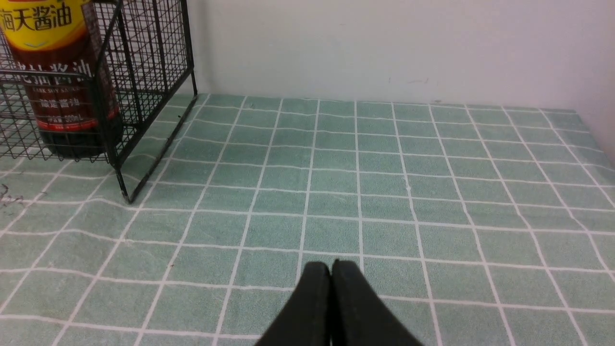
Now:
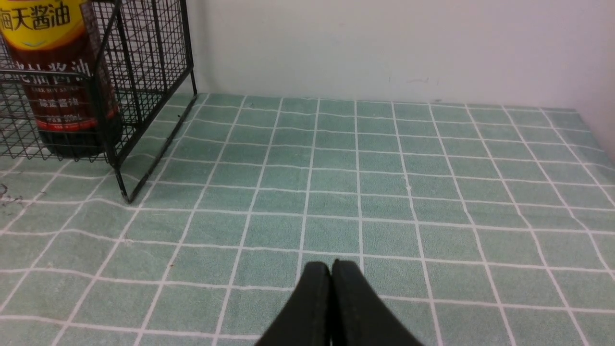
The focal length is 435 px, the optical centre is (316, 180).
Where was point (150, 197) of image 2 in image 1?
[150, 197]
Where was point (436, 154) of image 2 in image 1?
[436, 155]
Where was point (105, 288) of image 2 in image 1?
[106, 288]
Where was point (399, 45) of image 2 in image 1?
[398, 46]
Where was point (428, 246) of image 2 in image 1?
[428, 246]
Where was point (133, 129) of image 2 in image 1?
[134, 130]
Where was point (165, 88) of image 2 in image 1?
[166, 89]
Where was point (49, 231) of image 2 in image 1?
[49, 231]
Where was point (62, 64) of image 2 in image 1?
[64, 65]
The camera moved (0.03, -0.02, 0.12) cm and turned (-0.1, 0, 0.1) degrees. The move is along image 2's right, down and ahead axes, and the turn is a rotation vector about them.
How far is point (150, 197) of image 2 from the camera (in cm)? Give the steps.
Same point in image 1: (150, 197)
Lens distortion: small
Without the rotation = (150, 197) rotated by (0.1, 0, -0.1) degrees = (150, 197)
Disparity in x = 150 - 150 = 0 px, too small to triangulate
Estimated depth ~ 39.3 cm
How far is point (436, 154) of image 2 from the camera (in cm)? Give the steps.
Same point in image 1: (436, 155)
Lens distortion: small
Without the rotation = (436, 155) rotated by (0.1, 0, -0.1) degrees = (436, 154)
Disparity in x = 436 - 436 = 0 px, too small to triangulate
Estimated depth ~ 46.2 cm
